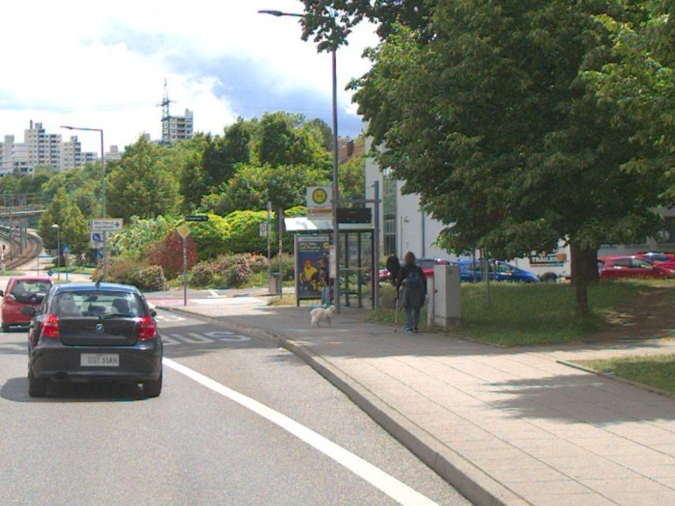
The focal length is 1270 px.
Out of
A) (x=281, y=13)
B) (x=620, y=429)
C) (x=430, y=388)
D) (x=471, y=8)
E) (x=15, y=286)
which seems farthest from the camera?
(x=281, y=13)

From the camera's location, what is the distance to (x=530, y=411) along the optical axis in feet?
42.4

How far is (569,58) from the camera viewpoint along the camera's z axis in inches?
916

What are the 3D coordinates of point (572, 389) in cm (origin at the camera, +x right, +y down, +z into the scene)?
(266, 149, 1483)

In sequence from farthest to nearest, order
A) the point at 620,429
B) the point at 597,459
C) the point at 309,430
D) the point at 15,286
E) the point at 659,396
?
the point at 15,286 → the point at 659,396 → the point at 309,430 → the point at 620,429 → the point at 597,459

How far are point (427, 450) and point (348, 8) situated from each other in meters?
24.4

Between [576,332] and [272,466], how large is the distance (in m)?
13.7

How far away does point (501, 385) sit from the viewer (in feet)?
50.9

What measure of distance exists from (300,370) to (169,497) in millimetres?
11169

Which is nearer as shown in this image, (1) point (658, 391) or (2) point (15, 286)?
(1) point (658, 391)

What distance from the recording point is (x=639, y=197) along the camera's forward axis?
24.7m

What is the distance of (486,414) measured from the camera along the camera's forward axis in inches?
501

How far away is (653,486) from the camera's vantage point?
863 centimetres

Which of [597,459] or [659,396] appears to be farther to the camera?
[659,396]

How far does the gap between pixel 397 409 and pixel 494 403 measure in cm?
112

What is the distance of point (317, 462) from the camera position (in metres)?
10.6

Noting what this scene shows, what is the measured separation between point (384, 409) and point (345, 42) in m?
21.6

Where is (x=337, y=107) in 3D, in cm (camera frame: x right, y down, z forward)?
(-1, -394, 3643)

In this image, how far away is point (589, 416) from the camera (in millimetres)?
12444

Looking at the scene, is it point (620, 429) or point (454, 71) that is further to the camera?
point (454, 71)

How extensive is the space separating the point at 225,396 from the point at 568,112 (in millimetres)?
9605

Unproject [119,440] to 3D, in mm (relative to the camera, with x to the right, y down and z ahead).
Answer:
(-2053, 1690, 11843)

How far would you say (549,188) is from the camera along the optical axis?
23.7m
